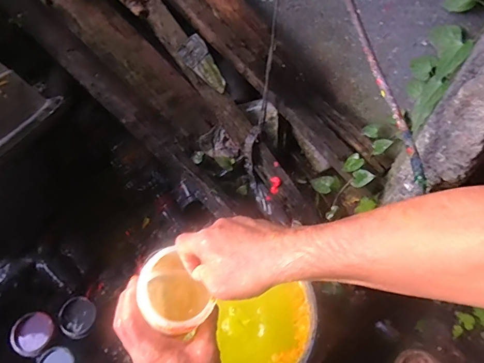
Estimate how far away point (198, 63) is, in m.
1.010
